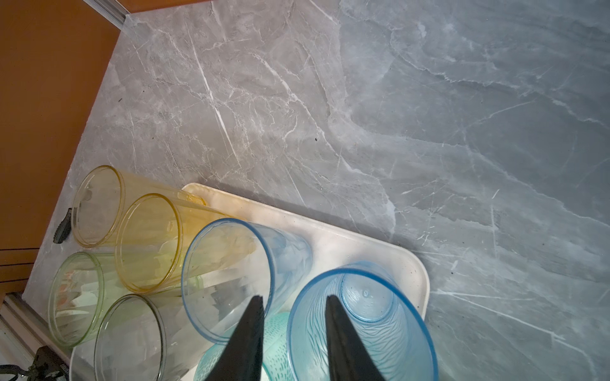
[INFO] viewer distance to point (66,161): 53.1 cm
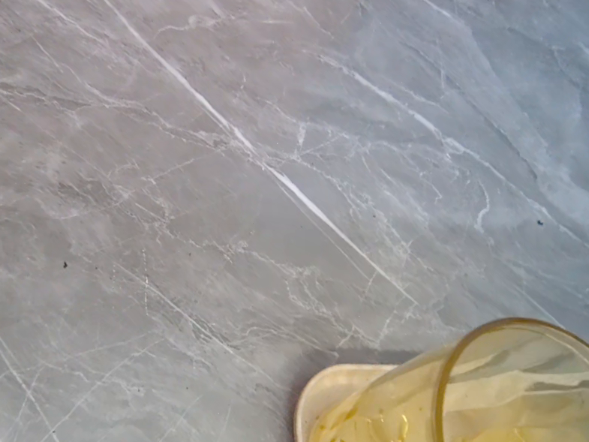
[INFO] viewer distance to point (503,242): 41.3 cm
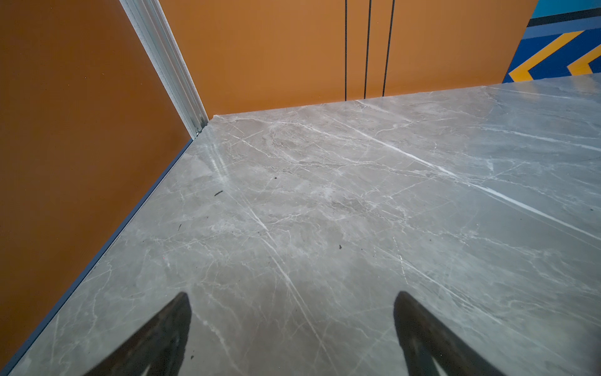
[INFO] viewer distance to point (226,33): 39.1 cm
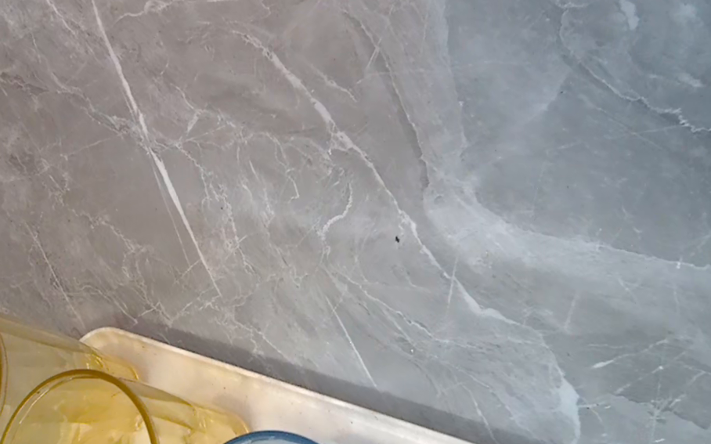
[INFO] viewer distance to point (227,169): 40.0 cm
